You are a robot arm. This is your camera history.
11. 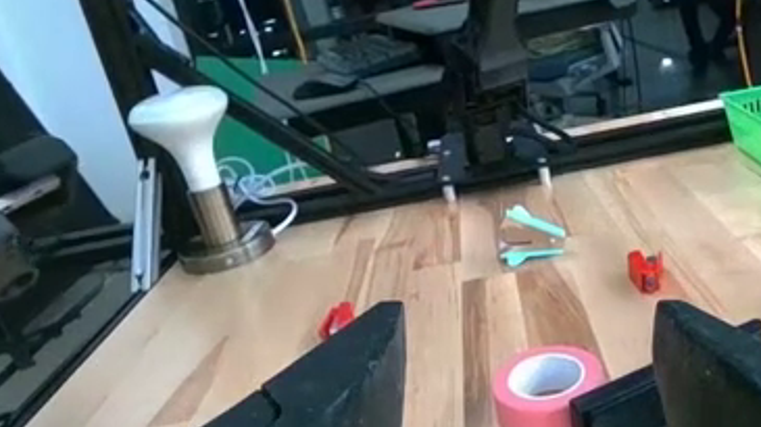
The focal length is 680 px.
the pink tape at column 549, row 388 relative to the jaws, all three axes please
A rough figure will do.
3cm right, then 16cm down, then 21cm forward
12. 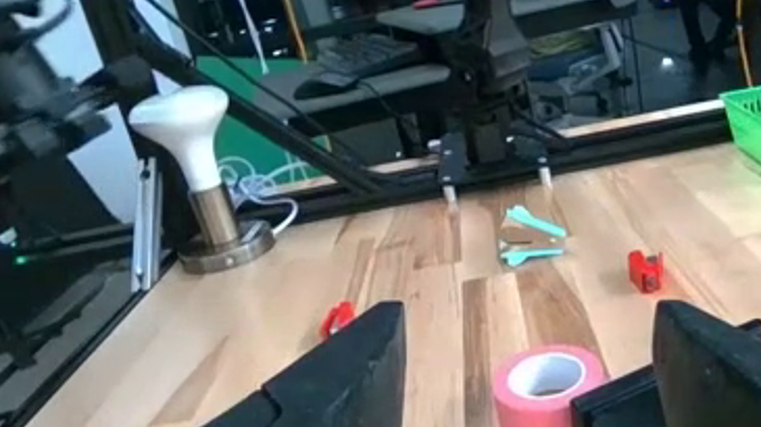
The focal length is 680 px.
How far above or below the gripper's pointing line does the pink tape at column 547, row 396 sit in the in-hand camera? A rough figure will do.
16cm down
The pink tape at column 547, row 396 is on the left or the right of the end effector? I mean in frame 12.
right
